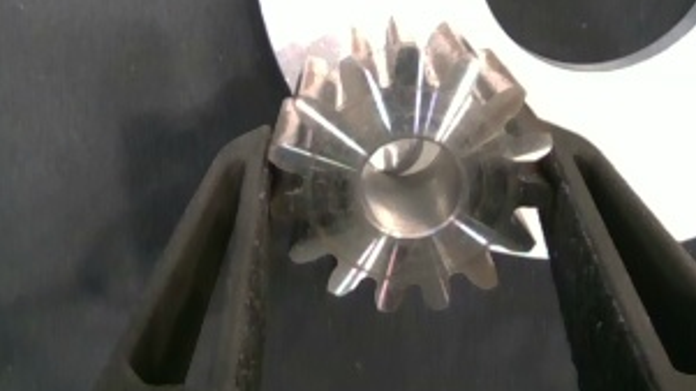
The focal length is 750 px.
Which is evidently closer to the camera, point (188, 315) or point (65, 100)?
point (188, 315)

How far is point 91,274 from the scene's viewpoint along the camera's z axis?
182 millimetres

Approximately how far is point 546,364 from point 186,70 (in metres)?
0.112

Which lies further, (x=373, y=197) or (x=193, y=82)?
(x=193, y=82)

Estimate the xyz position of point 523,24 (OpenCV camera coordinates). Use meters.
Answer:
(0.036, -0.035, 0.155)

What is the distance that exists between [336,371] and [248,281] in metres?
0.109

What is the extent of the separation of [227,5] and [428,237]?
0.241ft

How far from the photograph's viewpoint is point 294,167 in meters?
0.108

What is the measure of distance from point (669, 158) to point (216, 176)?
10.2 centimetres

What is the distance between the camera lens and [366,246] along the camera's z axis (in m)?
0.111

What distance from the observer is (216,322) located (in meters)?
0.162

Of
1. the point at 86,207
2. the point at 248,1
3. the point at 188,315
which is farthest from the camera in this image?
the point at 86,207

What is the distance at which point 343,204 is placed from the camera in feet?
0.357

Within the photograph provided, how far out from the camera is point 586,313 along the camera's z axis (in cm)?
9.5

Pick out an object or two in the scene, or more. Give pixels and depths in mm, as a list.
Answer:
- small silver metal spur gear (401, 190): 109 mm

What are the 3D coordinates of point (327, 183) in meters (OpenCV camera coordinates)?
(-0.003, -0.002, 0.108)

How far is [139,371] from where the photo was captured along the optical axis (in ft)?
0.259

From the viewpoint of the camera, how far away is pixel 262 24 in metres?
0.156
